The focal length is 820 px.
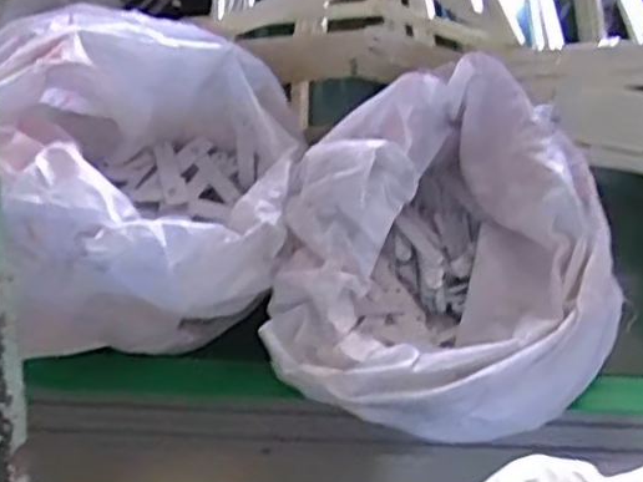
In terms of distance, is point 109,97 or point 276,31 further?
point 276,31

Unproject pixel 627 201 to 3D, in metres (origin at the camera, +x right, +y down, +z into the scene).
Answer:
(0.397, -0.052, 1.039)

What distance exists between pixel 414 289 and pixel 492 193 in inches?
5.05

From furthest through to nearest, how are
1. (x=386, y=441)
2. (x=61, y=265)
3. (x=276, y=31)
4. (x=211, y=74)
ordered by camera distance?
(x=276, y=31), (x=211, y=74), (x=386, y=441), (x=61, y=265)

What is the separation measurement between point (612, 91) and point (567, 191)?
0.237m

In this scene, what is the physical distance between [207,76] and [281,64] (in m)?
0.184

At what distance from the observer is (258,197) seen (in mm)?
753

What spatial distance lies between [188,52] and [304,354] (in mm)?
329

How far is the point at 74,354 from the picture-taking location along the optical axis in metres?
0.727

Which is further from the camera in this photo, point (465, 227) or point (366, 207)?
point (465, 227)

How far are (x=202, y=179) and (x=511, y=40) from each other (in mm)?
378

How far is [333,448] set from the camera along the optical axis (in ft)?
2.594

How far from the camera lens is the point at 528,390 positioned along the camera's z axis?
66.4 centimetres

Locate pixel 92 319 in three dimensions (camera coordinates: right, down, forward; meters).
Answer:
(-0.194, 0.067, 0.717)

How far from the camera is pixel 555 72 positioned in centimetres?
91.0

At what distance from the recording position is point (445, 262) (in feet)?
2.756

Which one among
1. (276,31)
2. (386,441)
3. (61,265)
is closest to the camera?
(61,265)

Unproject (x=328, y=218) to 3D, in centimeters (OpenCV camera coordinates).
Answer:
(0.7, -1.9, 69.5)

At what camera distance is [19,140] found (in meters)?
0.697

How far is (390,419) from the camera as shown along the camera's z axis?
0.661 meters

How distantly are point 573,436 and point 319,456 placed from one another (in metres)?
0.247

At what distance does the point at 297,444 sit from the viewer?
78.5 cm

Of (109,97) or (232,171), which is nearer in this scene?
(109,97)
